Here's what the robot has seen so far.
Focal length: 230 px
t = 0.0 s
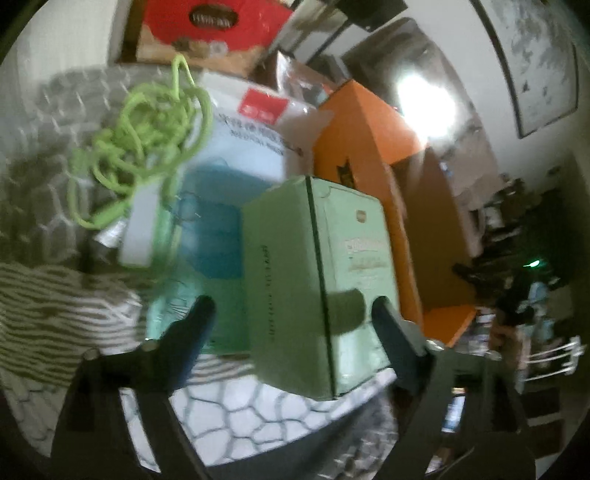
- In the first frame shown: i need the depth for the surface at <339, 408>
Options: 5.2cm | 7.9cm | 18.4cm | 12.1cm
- 18.4cm
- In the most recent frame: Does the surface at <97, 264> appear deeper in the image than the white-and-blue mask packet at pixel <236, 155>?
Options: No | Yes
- No
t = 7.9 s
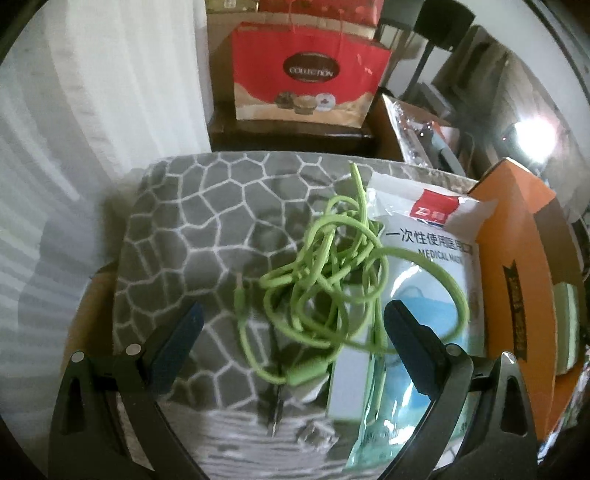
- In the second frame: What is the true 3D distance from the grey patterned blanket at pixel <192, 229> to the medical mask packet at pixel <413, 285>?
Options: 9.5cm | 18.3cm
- 18.3cm
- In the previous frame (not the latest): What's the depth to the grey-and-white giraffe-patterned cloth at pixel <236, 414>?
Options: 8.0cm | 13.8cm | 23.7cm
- 13.8cm
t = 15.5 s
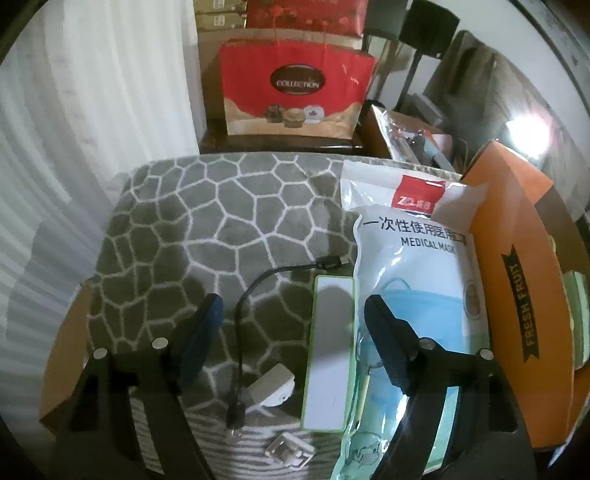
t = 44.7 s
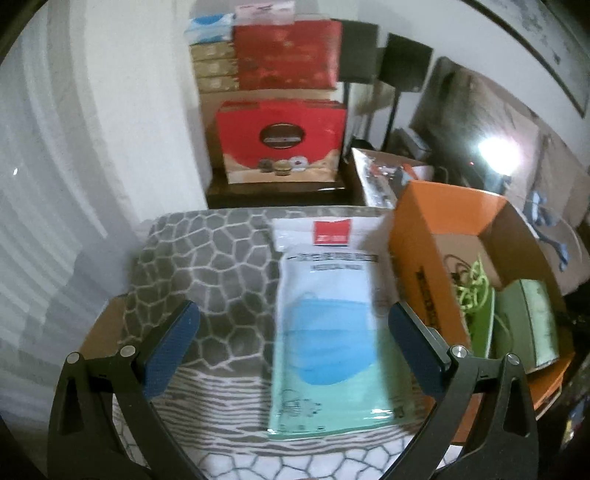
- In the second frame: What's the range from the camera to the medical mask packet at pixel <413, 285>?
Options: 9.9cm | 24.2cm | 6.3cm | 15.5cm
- 15.5cm
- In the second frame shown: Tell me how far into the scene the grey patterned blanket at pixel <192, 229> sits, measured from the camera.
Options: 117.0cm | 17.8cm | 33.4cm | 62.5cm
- 17.8cm
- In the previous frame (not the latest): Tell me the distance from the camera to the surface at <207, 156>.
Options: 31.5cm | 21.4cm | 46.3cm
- 21.4cm
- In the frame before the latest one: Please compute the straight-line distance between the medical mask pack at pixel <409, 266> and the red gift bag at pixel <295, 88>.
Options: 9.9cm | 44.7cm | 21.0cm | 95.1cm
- 44.7cm
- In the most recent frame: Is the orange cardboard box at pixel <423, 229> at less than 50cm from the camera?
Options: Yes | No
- Yes
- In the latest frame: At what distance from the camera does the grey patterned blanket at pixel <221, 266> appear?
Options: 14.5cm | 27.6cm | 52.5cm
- 27.6cm
